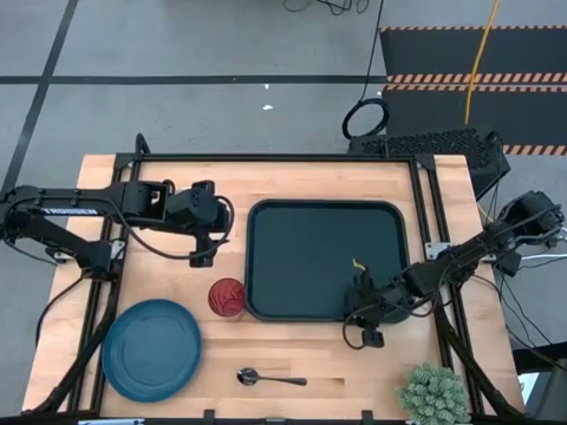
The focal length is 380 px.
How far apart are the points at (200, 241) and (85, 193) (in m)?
0.236
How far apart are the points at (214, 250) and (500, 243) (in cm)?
53.8
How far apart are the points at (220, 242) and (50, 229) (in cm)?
34.7
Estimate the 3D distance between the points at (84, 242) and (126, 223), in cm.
28.9
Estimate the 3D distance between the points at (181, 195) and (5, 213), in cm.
32.8
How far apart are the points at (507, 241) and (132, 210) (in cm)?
65.7
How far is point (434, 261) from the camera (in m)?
0.766
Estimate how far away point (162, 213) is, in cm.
65.0
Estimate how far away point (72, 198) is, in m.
0.639
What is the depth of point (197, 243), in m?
0.777
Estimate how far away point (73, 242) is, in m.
0.832
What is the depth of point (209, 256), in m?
0.757
